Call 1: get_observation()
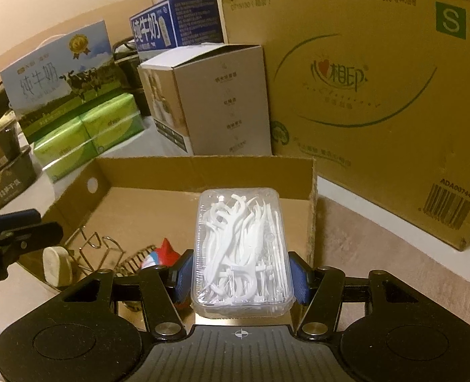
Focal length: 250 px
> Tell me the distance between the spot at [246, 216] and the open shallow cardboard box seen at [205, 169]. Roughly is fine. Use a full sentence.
The direct distance between the spot at [246, 216] and the open shallow cardboard box seen at [205, 169] works out to 19 cm.
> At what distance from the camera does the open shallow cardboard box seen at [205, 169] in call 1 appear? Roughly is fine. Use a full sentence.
The range from the camera to the open shallow cardboard box seen at [205, 169] in call 1 is 32 cm.
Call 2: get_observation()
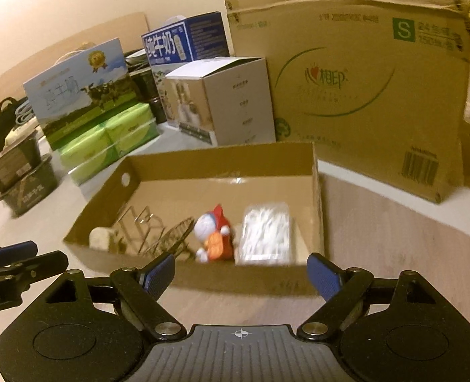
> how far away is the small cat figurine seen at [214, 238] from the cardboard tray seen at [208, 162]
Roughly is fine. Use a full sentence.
The small cat figurine seen at [214, 238] lies at a distance from the cardboard tray seen at [208, 162] of about 17 cm.
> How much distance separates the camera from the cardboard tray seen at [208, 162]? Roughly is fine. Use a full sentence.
Looking through the camera, the cardboard tray seen at [208, 162] is about 42 cm away.
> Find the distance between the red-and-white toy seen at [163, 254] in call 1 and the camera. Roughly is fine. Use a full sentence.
The range from the camera to the red-and-white toy seen at [163, 254] in call 1 is 22 cm.
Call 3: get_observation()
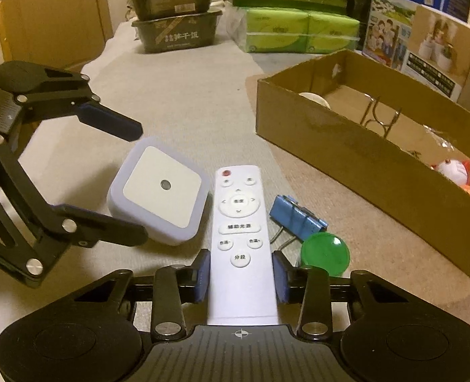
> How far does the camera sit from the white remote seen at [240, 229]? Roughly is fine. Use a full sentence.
From the lens, the white remote seen at [240, 229] is about 15 cm away.
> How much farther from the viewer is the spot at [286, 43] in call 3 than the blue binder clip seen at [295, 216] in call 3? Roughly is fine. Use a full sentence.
The camera's distance to the spot at [286, 43] in call 3 is greater than its distance to the blue binder clip seen at [295, 216] in call 3 by 28 cm.
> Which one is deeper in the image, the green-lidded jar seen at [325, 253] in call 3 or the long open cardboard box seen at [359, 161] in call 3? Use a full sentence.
For the long open cardboard box seen at [359, 161] in call 3 versus the green-lidded jar seen at [325, 253] in call 3, the deeper object is the long open cardboard box.
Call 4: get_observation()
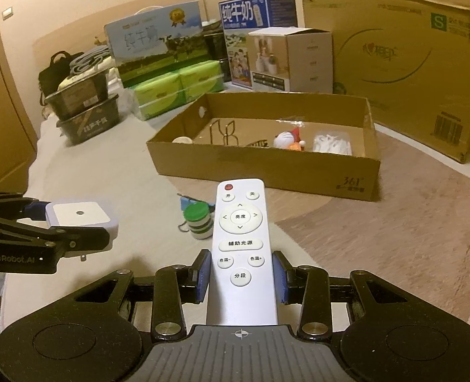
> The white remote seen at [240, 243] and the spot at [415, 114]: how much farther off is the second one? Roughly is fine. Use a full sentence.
The depth of the spot at [415, 114] minus the depth of the white remote seen at [240, 243] comes out to 22 cm.
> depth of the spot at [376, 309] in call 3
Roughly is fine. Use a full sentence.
The distance between the camera and the spot at [376, 309] in call 3 comes out to 6 cm.
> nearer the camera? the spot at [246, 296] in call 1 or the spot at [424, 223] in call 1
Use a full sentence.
Looking at the spot at [246, 296] in call 1 and the spot at [424, 223] in call 1, the camera sits closer to the spot at [246, 296] in call 1.
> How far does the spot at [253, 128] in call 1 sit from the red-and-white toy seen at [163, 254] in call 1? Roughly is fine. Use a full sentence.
A straight line from the red-and-white toy seen at [163, 254] in call 1 to the spot at [253, 128] in call 1 would be 22 cm long.
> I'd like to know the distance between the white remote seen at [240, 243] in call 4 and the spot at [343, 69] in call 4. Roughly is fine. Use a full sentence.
Measured in 3D, the distance from the white remote seen at [240, 243] in call 4 to the spot at [343, 69] in call 4 is 49 cm.
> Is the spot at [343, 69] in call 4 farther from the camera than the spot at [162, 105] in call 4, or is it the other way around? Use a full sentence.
Of the spot at [343, 69] in call 4 and the spot at [162, 105] in call 4, the more remote from the camera is the spot at [162, 105] in call 4.
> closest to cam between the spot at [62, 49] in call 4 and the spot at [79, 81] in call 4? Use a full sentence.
Depth-wise, of the spot at [62, 49] in call 4 and the spot at [79, 81] in call 4, the nearer is the spot at [79, 81] in call 4.
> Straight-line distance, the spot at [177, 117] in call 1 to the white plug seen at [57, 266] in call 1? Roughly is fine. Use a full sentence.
The straight-line distance between the spot at [177, 117] in call 1 and the white plug seen at [57, 266] in call 1 is 24 cm.
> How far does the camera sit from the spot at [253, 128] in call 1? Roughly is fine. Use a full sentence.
The distance between the lens and the spot at [253, 128] in call 1 is 36 cm.
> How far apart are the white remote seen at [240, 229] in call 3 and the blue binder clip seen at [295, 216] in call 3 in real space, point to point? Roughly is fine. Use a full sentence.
In the real scene, the white remote seen at [240, 229] in call 3 and the blue binder clip seen at [295, 216] in call 3 are separated by 4 cm, point to point.
